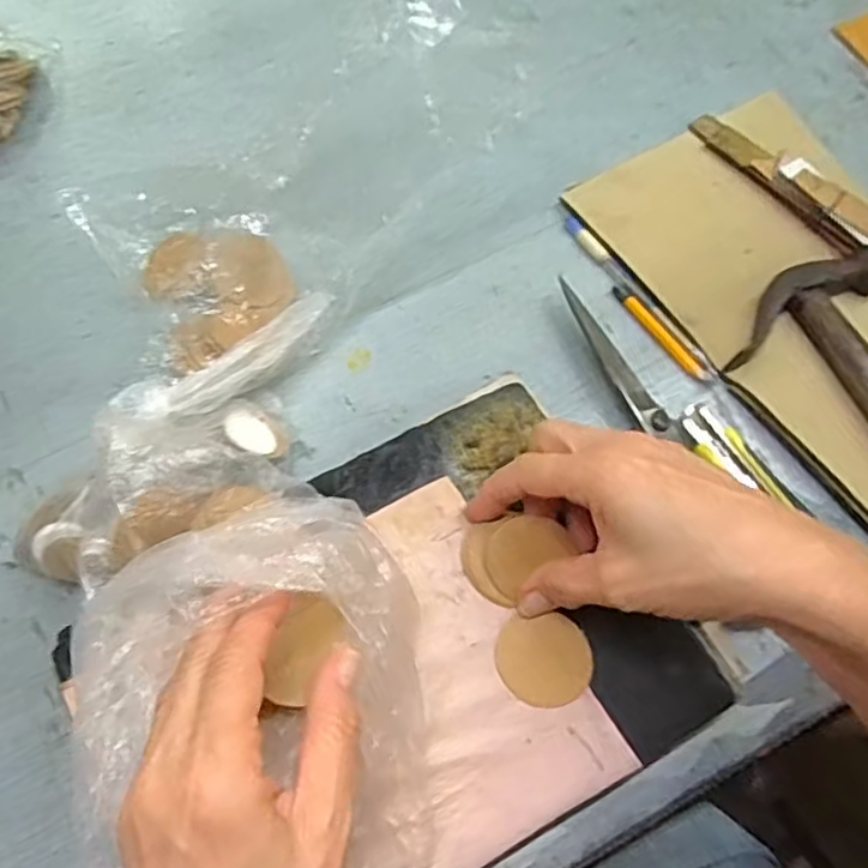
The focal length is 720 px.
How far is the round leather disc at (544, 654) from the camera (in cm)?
35.3
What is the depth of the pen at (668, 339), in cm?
47.1
